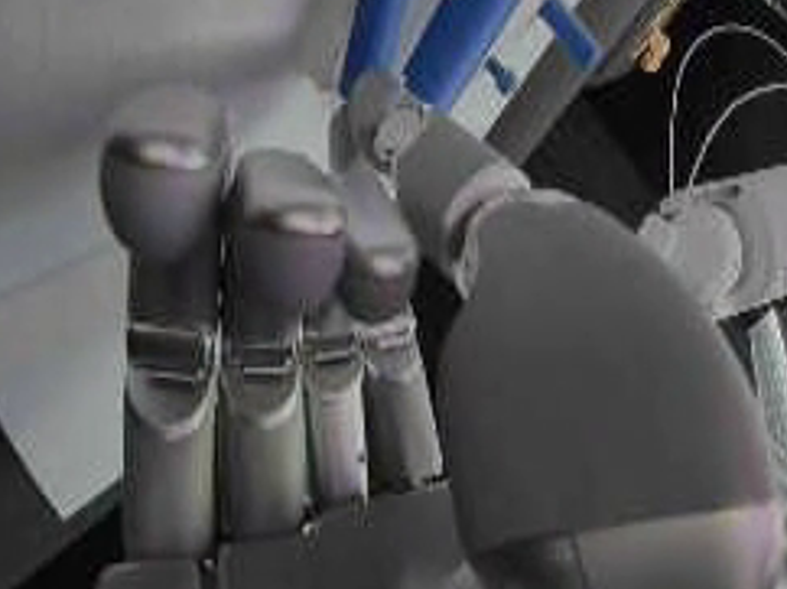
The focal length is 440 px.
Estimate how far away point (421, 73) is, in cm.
15.6
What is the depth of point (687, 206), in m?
0.39
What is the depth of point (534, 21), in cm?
27.5
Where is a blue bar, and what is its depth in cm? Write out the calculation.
Pixel: (469, 21)
Opposite edges: (434, 13), (489, 47)
Size in pixels = √((489 − 434)² + (47 − 13)²) = 65 px
Real size ≈ 2.2 cm
Distance from the camera = focal length × real size / size in pixels = 440 × 2.2 / 65 = 14.9 cm
